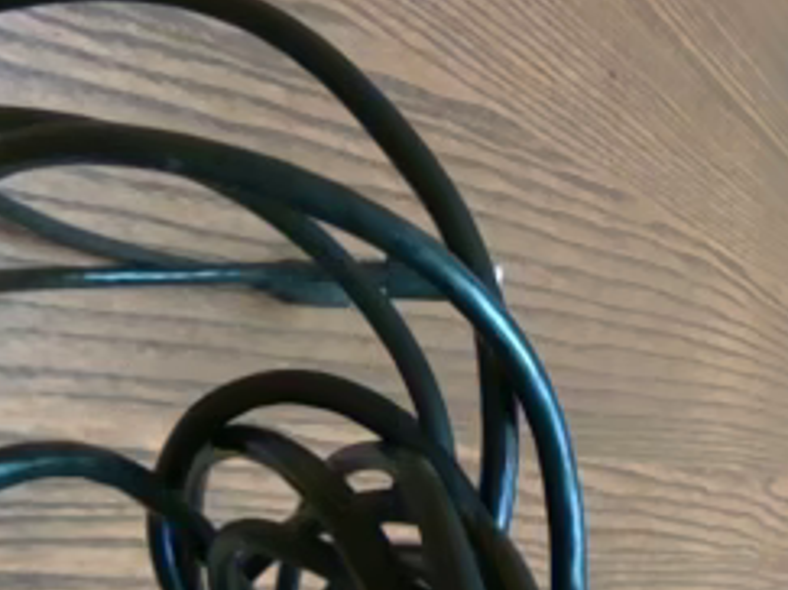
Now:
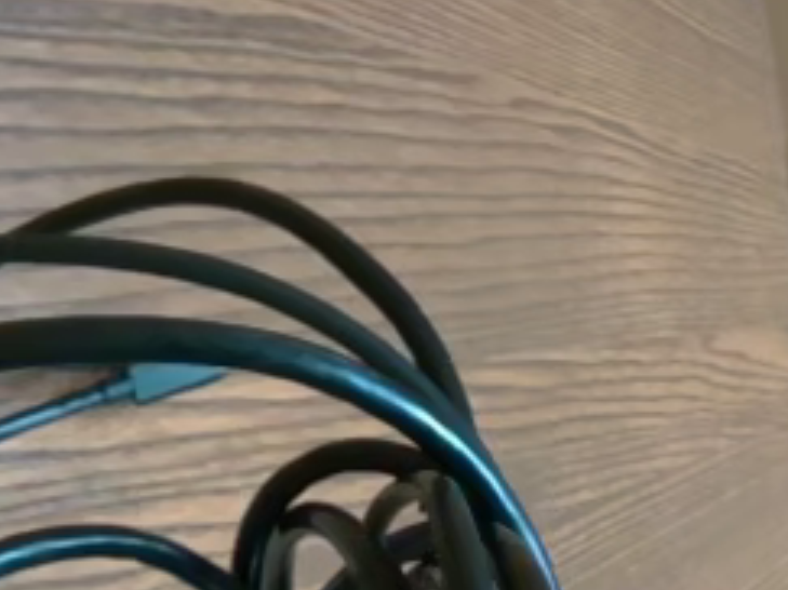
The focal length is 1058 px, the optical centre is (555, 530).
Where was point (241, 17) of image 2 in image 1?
[448, 102]
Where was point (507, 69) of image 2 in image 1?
[655, 195]
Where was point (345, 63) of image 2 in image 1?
[523, 160]
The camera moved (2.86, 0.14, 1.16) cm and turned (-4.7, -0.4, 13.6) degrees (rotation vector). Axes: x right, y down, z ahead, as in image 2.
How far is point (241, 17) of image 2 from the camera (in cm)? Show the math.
Match in image 1: (448, 102)
Lens distortion: small
Corrected for the turn = (448, 102) rotated by (4.7, 0.4, -13.6) degrees = (340, 37)
Shift in x = 340 − 241 = 99 px
Pixels from centre = 340 − 555 = -215 px
Depth = (focal length × move right − pixels from centre × move ahead) ÷ shift = (1058 × 2.86 − (-215) × 1.16) ÷ 99 = (3025.88 − (-249.4)) ÷ 99 = 3275.28 ÷ 99 = 33.1 cm
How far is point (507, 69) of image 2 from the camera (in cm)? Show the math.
Match in image 1: (655, 195)
Lens distortion: small
Corrected for the turn = (655, 195) rotated by (4.7, 0.4, -13.6) degrees = (571, 82)
Shift in x = 571 − 507 = 64 px
Pixels from centre = 571 − 555 = 16 px
Depth = (focal length × move right − pixels from centre × move ahead) ÷ shift = (1058 × 2.86 − 16 × 1.16) ÷ 64 = (3025.88 − 18.56) ÷ 64 = 3007.32 ÷ 64 = 47.0 cm
